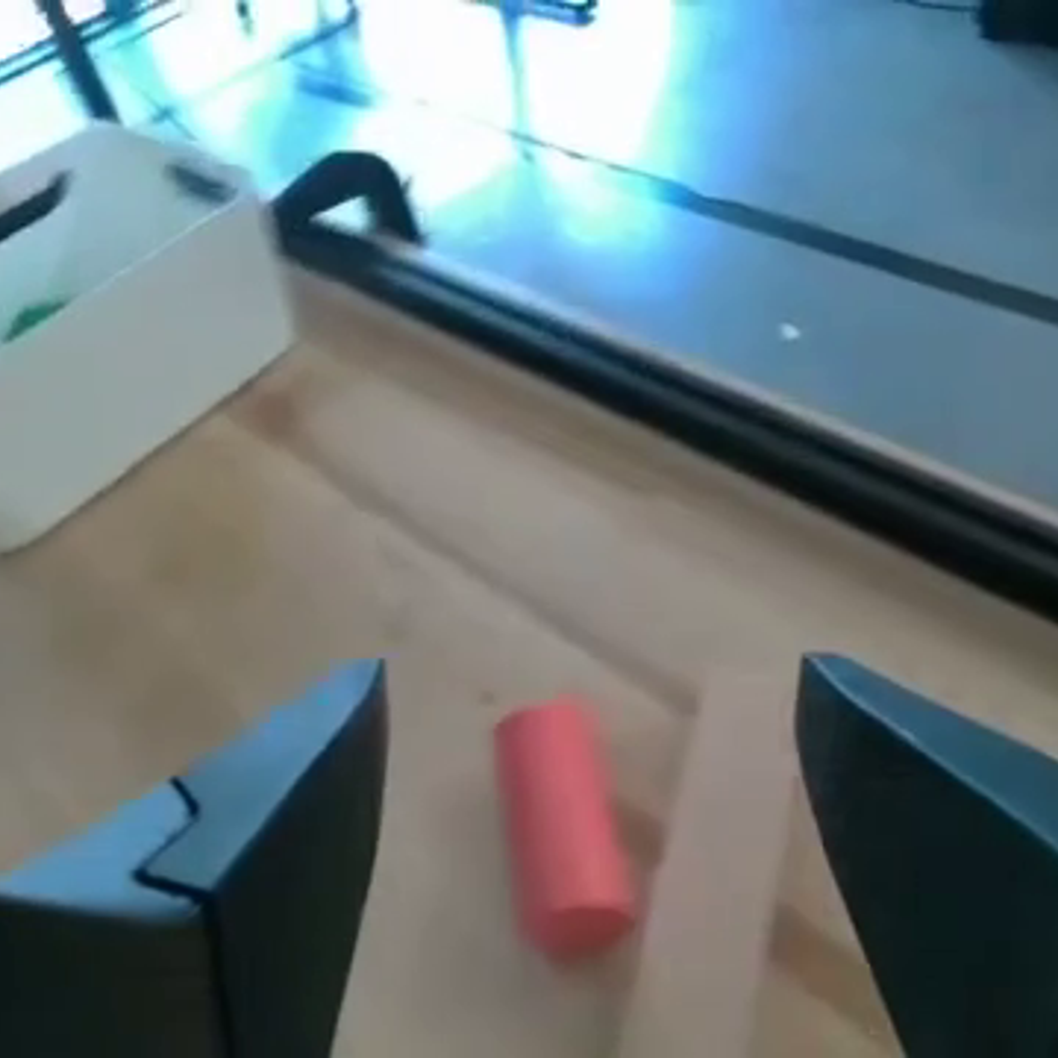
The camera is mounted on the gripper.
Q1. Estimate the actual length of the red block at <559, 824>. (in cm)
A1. 7 centimetres

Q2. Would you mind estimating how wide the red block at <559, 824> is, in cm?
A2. 3 centimetres

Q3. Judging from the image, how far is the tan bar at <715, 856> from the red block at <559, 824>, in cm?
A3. 5 centimetres

